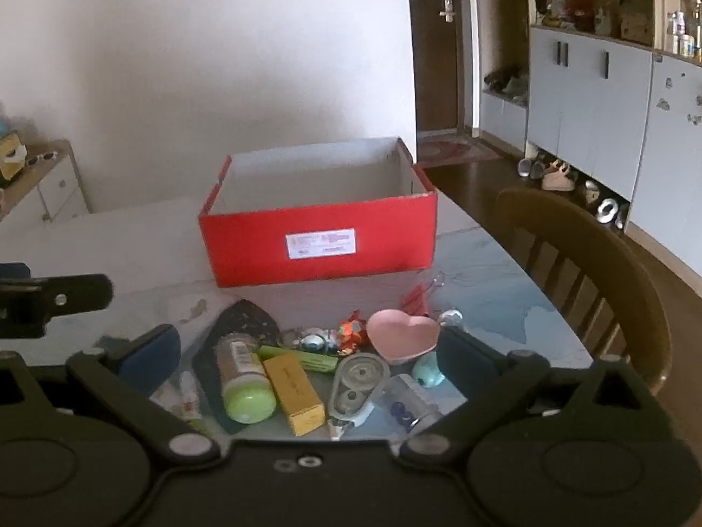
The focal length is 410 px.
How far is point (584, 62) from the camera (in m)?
1.60
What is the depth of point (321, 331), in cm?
38.5
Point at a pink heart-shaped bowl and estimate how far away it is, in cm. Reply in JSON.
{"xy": [399, 338], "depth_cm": 36.8}
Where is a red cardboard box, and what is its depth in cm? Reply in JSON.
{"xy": [351, 208], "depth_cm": 42.7}
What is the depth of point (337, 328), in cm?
40.9
